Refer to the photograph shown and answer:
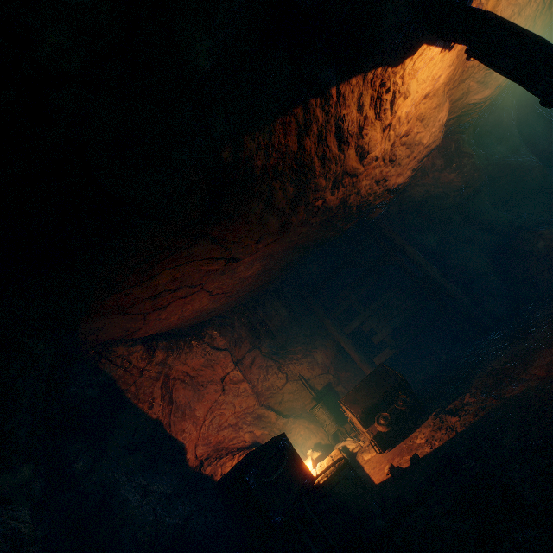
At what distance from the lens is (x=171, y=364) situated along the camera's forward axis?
7133 mm

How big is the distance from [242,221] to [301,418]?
24.4ft

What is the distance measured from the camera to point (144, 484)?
5992 mm

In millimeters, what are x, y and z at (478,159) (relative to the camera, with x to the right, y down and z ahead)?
(6658, -3864, 9125)

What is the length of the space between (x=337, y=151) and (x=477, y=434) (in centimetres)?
486

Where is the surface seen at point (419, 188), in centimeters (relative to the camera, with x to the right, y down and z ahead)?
(456, -280, 881)

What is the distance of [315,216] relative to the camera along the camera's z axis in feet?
17.7

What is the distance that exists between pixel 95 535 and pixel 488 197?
43.3ft

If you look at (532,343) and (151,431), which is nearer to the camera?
(532,343)

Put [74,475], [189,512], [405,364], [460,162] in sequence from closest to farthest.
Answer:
[74,475]
[189,512]
[460,162]
[405,364]

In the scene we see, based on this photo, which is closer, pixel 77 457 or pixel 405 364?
pixel 77 457

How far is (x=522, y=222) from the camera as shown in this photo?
8.62 metres

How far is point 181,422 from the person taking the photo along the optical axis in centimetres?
758

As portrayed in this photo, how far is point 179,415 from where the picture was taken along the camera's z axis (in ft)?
24.8

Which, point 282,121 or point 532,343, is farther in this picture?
point 532,343

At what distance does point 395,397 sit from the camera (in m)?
6.04

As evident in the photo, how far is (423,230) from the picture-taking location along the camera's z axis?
9.80m

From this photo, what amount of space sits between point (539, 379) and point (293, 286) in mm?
7001

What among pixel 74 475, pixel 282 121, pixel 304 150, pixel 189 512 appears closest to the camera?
pixel 282 121

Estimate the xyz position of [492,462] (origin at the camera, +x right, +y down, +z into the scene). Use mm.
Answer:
(2670, 2306, 3424)

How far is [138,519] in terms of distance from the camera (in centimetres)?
486

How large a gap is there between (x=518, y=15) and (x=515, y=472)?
25.8 ft

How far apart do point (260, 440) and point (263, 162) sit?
798 cm
